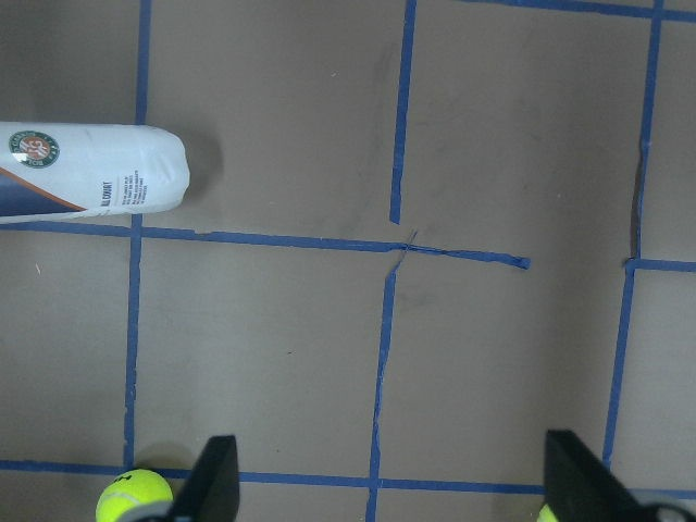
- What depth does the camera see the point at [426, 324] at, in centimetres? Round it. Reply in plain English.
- 49 cm, roughly.
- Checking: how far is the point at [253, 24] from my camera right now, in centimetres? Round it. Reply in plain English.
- The depth is 46 cm.
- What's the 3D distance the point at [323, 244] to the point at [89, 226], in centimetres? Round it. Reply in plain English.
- Around 22 cm.
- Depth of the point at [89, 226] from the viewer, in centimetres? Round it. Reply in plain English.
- It's 48 cm away.
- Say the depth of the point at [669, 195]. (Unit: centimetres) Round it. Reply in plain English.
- I'd estimate 49 cm.
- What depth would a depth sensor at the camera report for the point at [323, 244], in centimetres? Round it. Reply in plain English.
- Its depth is about 48 cm.
